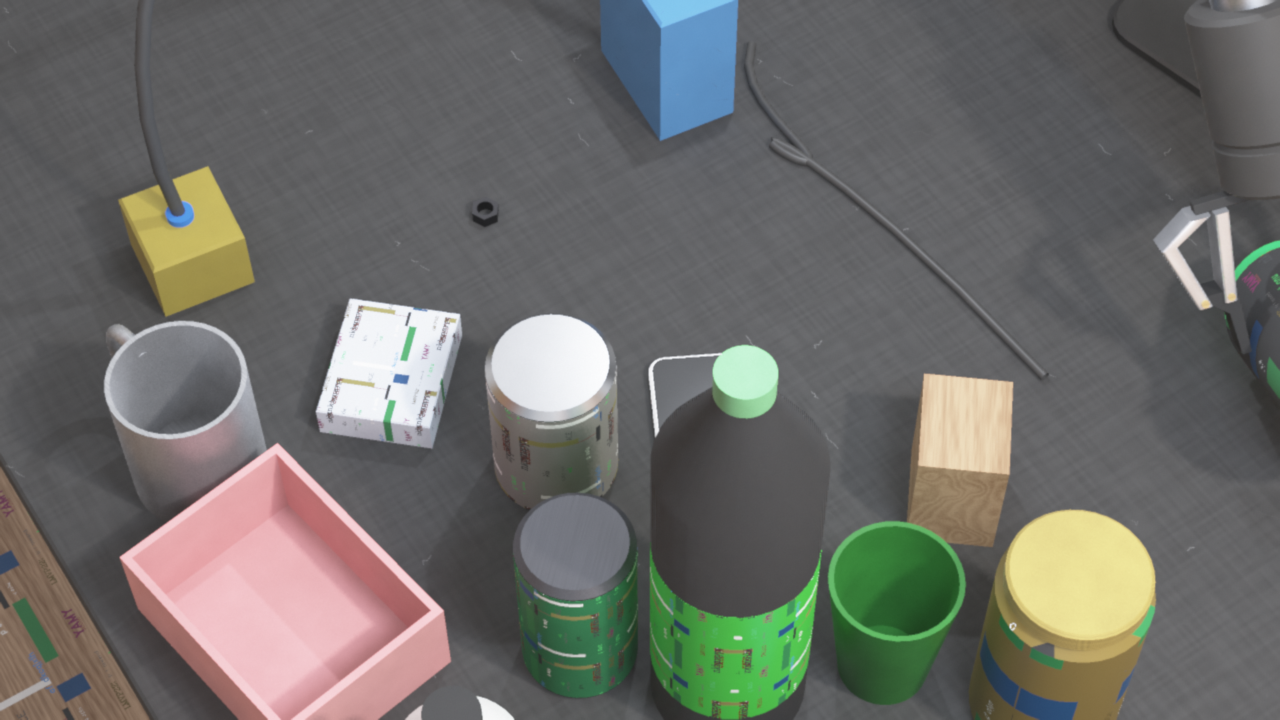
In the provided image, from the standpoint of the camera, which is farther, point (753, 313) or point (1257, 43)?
point (753, 313)

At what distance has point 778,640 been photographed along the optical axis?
1.264m

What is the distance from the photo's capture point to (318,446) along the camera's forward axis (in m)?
1.473

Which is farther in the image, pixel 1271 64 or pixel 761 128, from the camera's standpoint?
pixel 761 128

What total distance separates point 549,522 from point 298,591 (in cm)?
19.3

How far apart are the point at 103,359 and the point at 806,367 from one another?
43.4cm

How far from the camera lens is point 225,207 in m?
1.513

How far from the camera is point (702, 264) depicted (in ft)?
5.081

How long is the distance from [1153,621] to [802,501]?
33.0cm

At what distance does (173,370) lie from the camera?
143.9 centimetres

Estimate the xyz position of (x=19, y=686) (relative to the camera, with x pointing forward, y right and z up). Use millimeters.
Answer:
(2203, -560, -294)

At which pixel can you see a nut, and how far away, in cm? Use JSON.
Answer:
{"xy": [485, 205], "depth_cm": 157.0}

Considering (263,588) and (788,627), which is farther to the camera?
(263,588)

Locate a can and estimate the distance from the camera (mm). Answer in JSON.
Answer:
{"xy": [552, 408], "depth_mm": 1356}

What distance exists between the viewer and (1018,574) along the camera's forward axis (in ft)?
4.095

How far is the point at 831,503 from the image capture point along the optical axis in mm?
1449

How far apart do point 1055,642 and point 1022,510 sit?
0.707 ft

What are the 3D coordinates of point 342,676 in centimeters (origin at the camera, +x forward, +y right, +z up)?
(138.2, -16.8, -17.9)

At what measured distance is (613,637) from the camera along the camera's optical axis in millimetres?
1326
